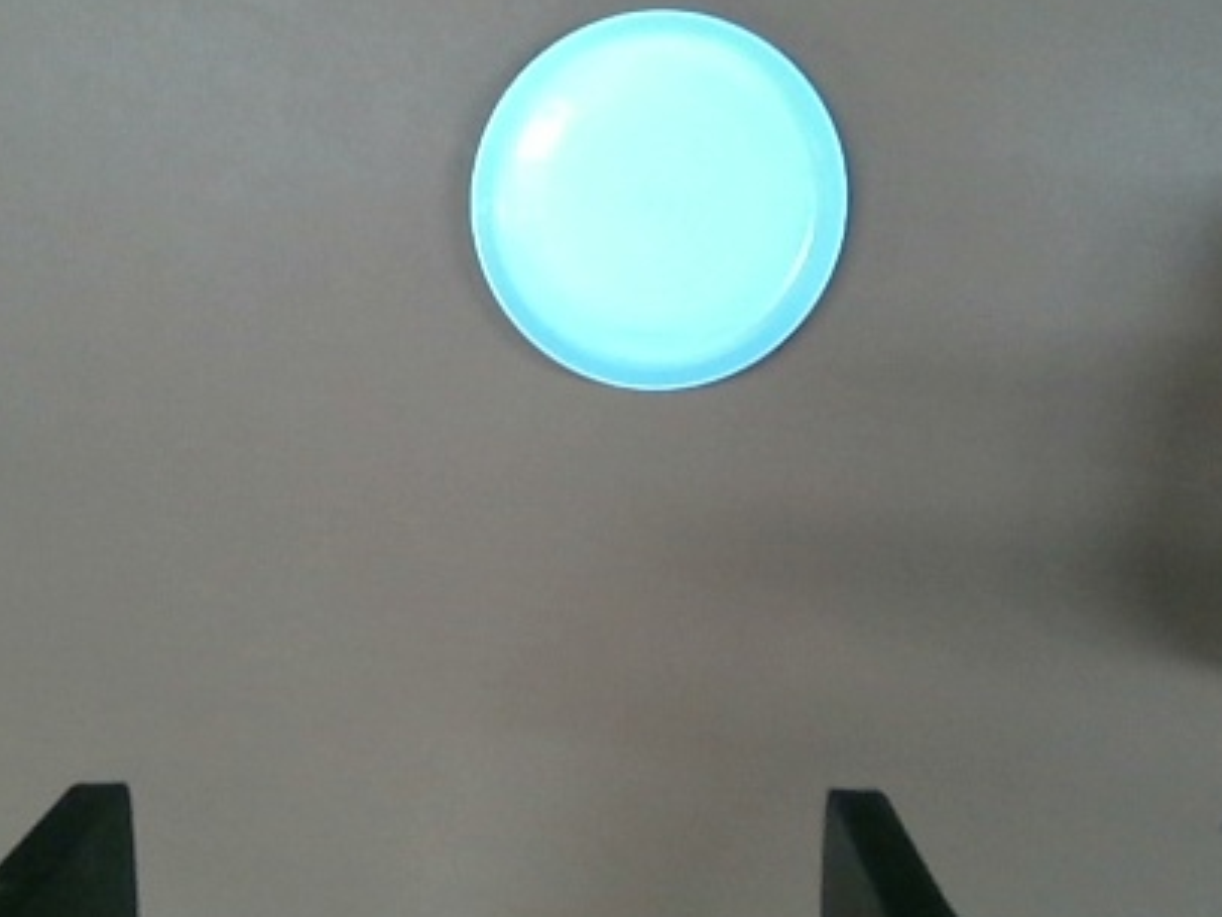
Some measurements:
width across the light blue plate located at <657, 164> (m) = 0.184
